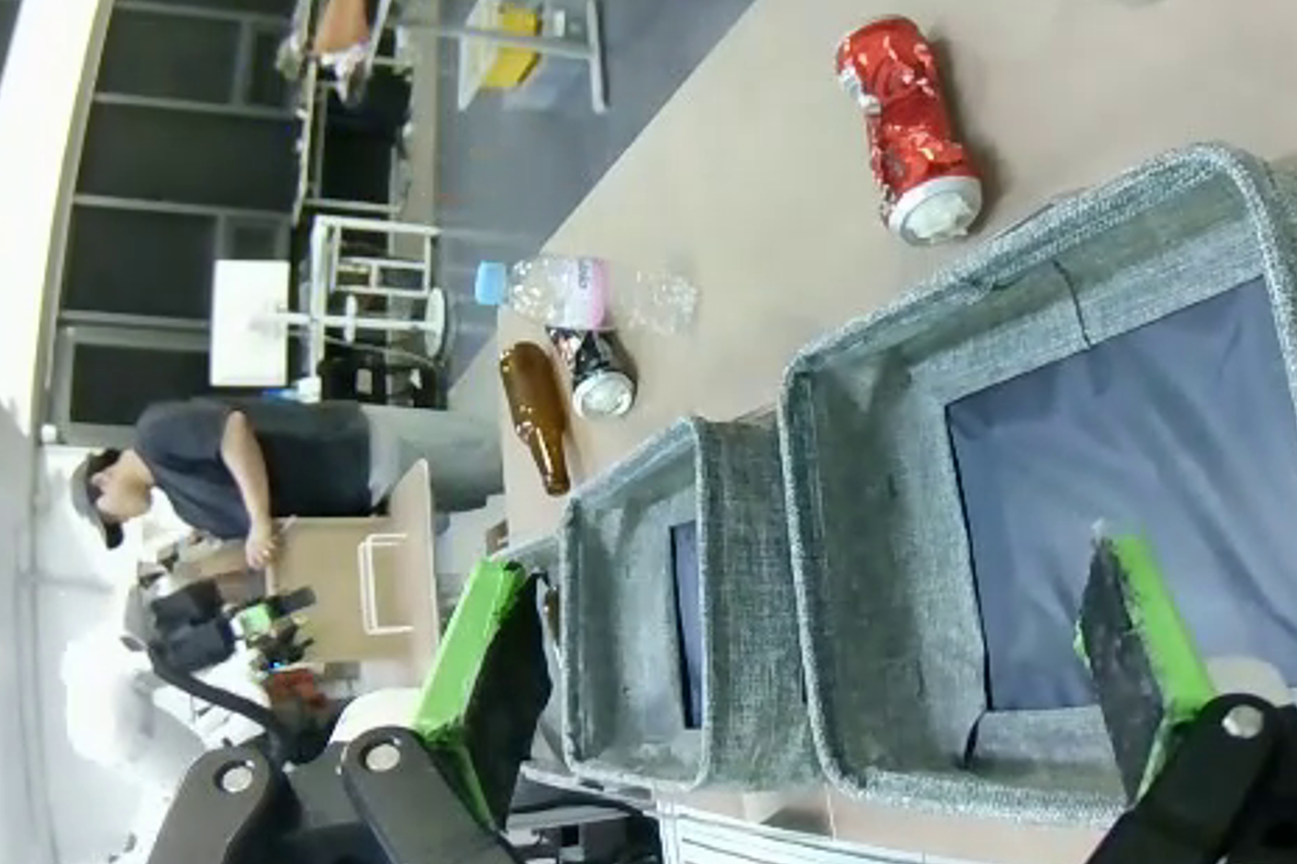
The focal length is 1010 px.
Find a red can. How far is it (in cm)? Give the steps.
Position in the image: (929, 183)
Edge pixels: (871, 142), (948, 118)
Span in pixels = sqrt((948 - 871)**2 + (142 - 118)**2) = 81 px
True span ~ 4.3 cm
Depth = focal length * true span / span in pixels = 1010 * 4.3 / 81 = 53.6 cm
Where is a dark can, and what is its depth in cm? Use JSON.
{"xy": [593, 359], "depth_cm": 91.3}
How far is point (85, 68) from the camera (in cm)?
480.2
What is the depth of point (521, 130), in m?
3.837
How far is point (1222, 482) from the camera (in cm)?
37.2
